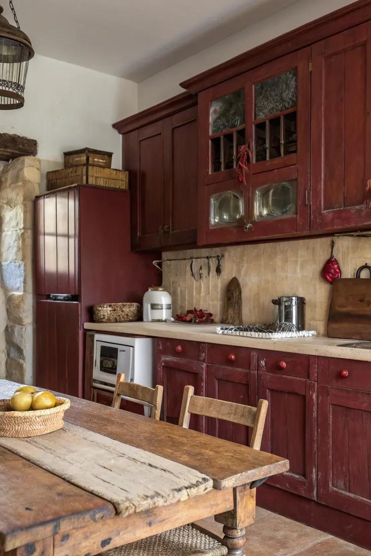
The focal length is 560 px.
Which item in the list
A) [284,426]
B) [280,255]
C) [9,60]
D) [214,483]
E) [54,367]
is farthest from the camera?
[54,367]

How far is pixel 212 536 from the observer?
1718 millimetres

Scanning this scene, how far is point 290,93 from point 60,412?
230 cm

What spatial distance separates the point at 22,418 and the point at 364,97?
2.27 meters

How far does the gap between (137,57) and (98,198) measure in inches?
47.7

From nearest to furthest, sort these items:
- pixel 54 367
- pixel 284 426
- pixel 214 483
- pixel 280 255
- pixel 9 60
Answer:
pixel 214 483
pixel 9 60
pixel 284 426
pixel 280 255
pixel 54 367

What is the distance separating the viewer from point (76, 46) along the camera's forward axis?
175 inches

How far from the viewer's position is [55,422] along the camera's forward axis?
1764 mm

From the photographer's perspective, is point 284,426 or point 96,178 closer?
point 284,426

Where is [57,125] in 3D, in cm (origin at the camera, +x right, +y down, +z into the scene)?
(-106, -127, 476)

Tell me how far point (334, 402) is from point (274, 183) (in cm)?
134

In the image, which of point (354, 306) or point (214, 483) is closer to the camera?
point (214, 483)

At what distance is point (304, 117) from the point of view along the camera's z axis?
3.11m

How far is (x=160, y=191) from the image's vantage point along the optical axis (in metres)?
4.43

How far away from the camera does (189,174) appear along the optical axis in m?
4.18

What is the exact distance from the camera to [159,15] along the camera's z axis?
389cm

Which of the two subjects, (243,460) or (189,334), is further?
(189,334)

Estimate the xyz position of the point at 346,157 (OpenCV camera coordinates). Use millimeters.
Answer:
(841, -625, 2917)

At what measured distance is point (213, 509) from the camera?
140cm

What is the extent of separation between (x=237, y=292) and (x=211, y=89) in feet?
4.56

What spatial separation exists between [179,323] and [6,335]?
1595 millimetres

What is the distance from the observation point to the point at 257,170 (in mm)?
3379

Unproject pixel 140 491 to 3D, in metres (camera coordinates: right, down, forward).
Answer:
(-0.10, 0.48, 1.23)
